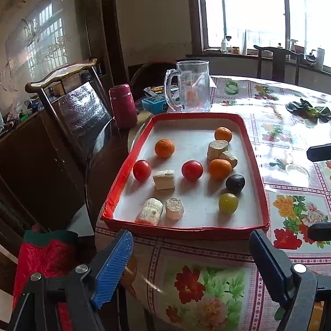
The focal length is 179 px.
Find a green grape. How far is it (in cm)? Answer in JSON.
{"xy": [227, 203], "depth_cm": 21.7}
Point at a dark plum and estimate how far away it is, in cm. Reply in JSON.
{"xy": [235, 183], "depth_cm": 24.4}
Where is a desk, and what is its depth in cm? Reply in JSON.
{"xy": [295, 179], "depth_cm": 26.8}
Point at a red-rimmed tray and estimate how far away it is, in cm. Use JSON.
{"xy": [243, 155], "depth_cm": 31.8}
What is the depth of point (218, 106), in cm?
49.6
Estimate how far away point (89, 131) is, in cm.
62.9
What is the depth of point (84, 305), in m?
0.048
